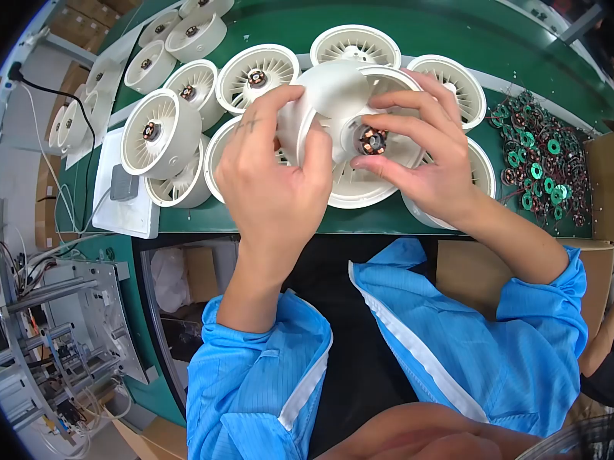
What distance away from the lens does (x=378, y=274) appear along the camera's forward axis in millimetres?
356

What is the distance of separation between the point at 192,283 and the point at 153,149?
81.7 centimetres

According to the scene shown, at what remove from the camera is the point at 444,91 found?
16.4cm

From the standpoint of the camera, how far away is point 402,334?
0.678ft

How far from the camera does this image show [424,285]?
0.339 m

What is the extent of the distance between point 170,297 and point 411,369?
0.937 m

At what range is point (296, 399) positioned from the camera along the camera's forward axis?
176 millimetres

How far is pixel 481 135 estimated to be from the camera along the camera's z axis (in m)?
0.306

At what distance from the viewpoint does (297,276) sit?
536 mm

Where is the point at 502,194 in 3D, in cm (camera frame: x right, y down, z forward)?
(34.6, -6.7, 30.9)

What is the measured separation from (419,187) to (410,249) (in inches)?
11.98

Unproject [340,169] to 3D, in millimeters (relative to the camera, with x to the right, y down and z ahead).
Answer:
(35, -65, 242)

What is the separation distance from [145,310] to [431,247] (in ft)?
2.299

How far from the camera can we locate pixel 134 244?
438 millimetres

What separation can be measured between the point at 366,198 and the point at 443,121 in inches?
4.40

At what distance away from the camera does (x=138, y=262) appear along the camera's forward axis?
0.445m

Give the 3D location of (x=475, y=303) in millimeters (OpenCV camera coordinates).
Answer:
(309, 135, 335)

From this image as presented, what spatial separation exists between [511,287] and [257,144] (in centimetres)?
35.6
